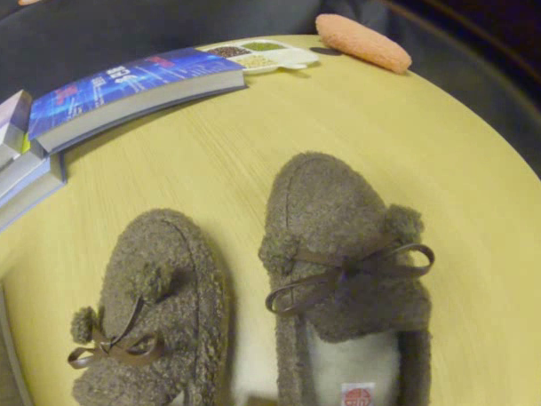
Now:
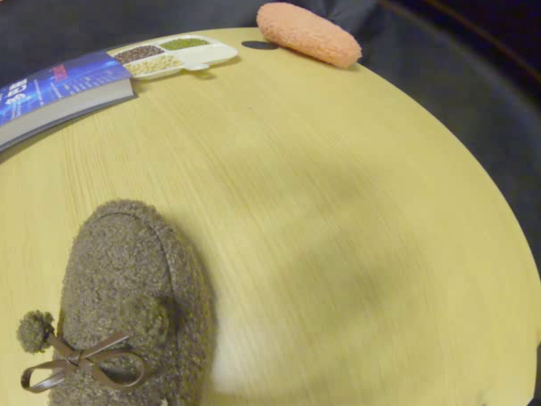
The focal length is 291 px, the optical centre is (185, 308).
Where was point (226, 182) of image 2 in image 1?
[362, 158]
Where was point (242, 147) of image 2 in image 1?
[361, 133]
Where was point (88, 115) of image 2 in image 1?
[204, 100]
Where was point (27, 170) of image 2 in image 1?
[153, 142]
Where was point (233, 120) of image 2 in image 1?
[343, 112]
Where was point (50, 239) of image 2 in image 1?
[207, 199]
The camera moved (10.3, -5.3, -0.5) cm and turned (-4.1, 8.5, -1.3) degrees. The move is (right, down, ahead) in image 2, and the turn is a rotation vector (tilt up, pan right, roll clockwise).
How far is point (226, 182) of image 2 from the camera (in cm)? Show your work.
Match in image 1: (362, 158)
Lens distortion: too large to triangulate
Depth by eye ≈ 21.1 cm
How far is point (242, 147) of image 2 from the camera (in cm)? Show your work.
Match in image 1: (361, 133)
Lens distortion: too large to triangulate
Depth by eye ≈ 21.6 cm
